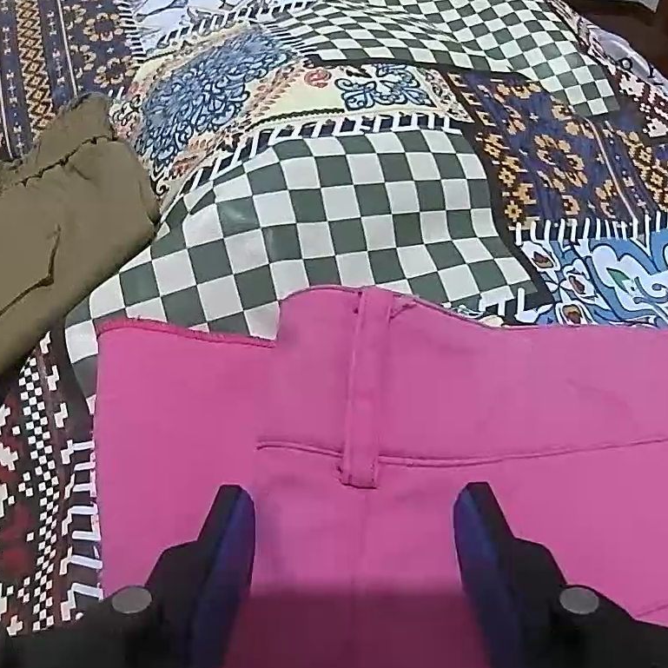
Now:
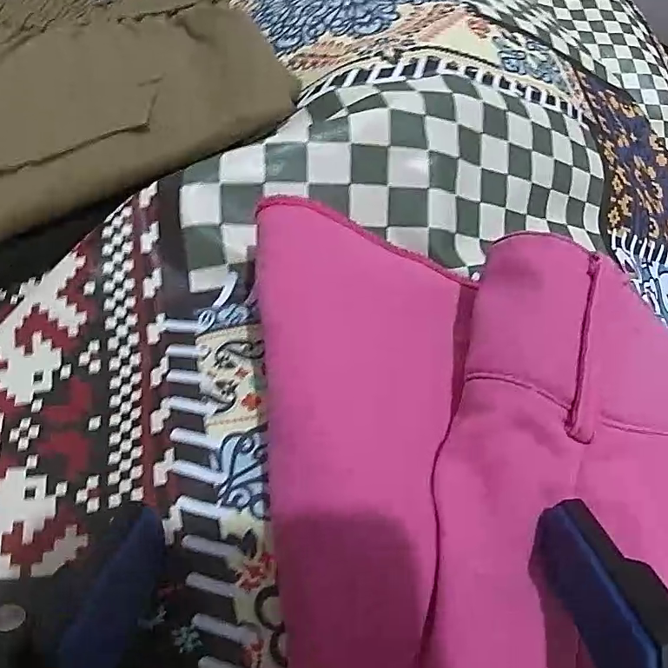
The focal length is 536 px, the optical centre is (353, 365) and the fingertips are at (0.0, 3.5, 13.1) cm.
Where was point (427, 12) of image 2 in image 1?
[271, 81]
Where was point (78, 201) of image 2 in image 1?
[10, 356]
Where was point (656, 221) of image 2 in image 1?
[573, 195]
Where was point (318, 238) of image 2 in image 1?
[138, 352]
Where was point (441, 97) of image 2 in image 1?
[269, 171]
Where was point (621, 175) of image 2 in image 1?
[512, 164]
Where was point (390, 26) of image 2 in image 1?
[241, 108]
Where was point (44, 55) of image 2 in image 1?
out of view
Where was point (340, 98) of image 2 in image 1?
[186, 204]
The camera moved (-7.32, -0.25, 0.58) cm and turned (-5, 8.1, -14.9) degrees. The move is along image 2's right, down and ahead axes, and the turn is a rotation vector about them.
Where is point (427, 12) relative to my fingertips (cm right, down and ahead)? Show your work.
Same point in image 1: (271, 81)
Lens distortion: too large to triangulate
Depth by eye ≈ 23.0 cm
Right of the camera ≈ 3.8 cm
Down from the camera ≈ -18.1 cm
Offset = (right, down, depth) - fingertips = (3.8, -18.1, 23.0) - (0.0, 3.5, 13.1) = (3.8, -21.6, 9.9) cm
Between the fingers? no
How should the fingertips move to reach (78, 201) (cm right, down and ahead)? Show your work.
Same point in image 1: (10, 356)
Lens distortion: too large to triangulate
Depth by eye ≈ 18.6 cm
Right of the camera ≈ -11.0 cm
Down from the camera ≈ -6.5 cm
Offset = (right, down, depth) - fingertips = (-11.0, -6.5, 18.6) - (0.0, 3.5, 13.1) = (-11.0, -10.0, 5.5) cm
Between the fingers? no
